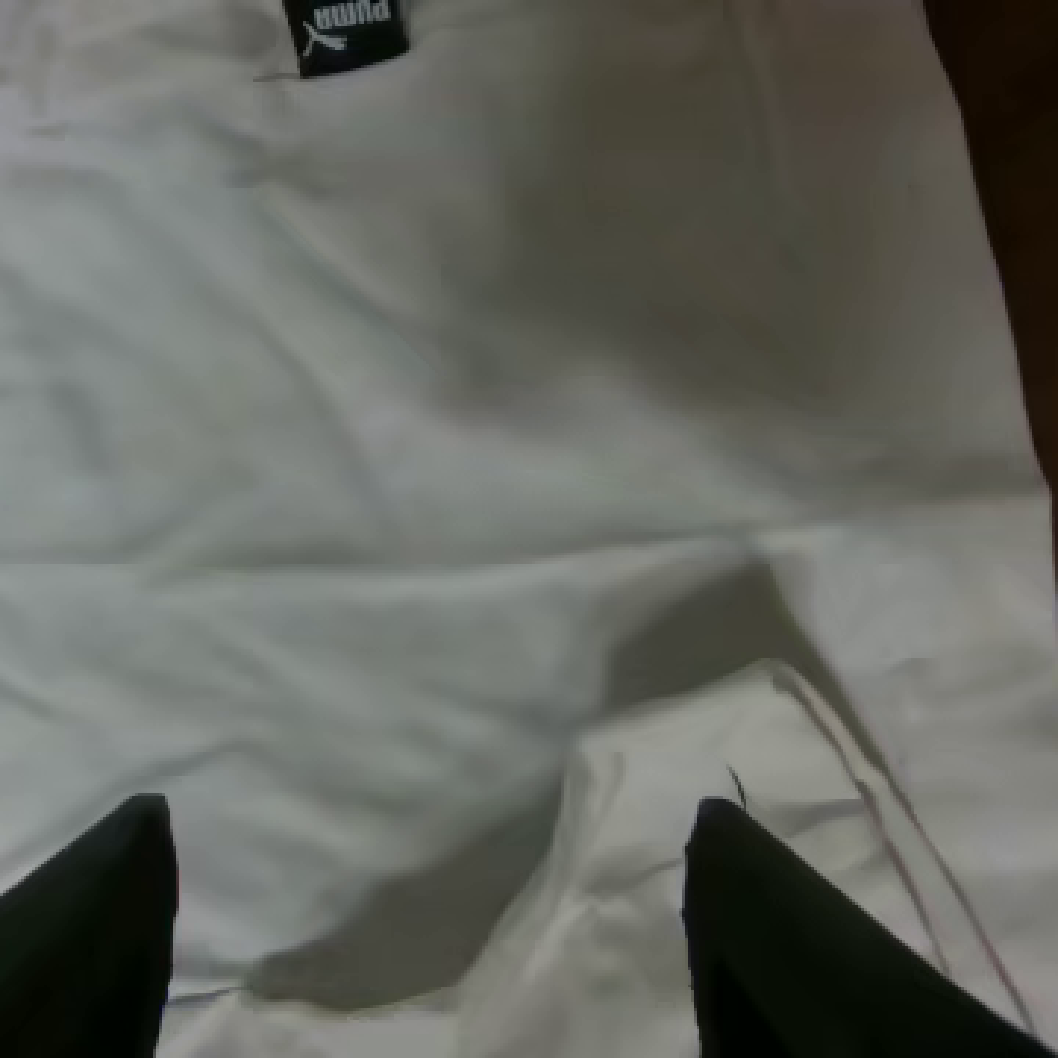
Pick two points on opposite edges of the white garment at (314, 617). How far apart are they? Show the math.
Actual size ≈ 15.0 cm
Endpoints: (314, 83), (315, 938)
Size in the image = √((315 - 314)² + (938 - 83)²) = 855 px
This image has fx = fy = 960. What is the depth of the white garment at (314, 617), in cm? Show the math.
Depth = focal length · actual size / size in the image = 960 · 15.0 / 855 = 16.8 cm
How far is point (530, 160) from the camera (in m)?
0.146
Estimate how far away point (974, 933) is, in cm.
14.7
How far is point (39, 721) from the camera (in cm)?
18.5
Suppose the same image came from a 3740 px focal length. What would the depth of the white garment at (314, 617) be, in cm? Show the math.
Depth = focal length · actual size / size in the image = 3740 · 15.0 / 855 = 65.6 cm
